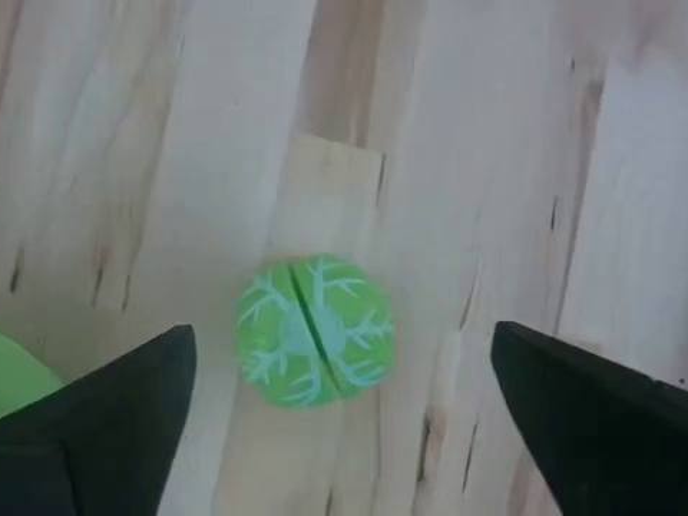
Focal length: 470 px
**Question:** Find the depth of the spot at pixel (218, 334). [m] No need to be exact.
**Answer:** 0.17

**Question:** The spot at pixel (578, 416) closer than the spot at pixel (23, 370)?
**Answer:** Yes.

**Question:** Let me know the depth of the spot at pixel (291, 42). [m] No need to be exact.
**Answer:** 0.17

